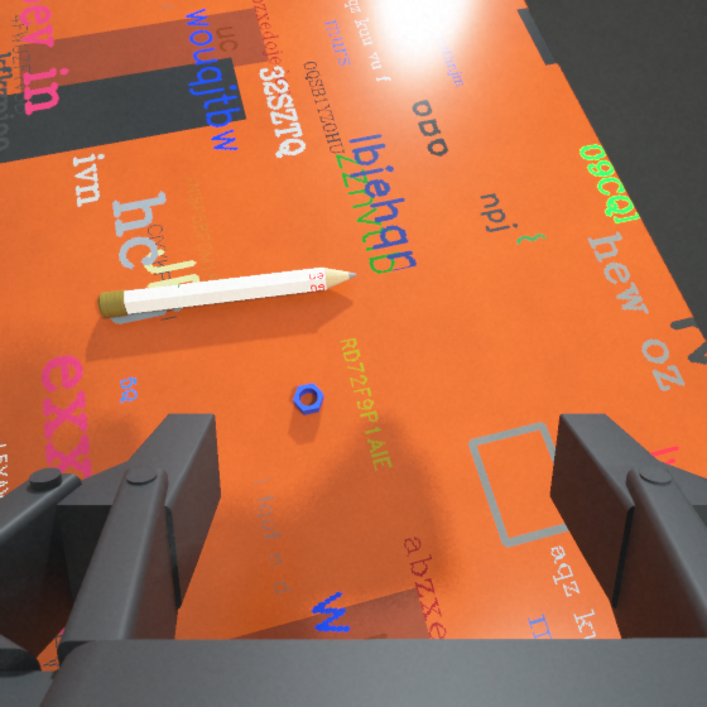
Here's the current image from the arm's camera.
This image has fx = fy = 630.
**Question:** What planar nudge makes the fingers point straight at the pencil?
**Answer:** Left by 57 mm, then up by 8 mm

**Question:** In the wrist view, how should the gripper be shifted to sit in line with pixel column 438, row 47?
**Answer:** Right by 36 mm, then up by 103 mm

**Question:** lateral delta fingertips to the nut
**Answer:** Left by 25 mm

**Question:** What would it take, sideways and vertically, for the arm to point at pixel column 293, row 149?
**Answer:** Left by 32 mm, then up by 57 mm

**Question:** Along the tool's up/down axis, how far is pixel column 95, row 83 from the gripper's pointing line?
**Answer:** Up by 85 mm

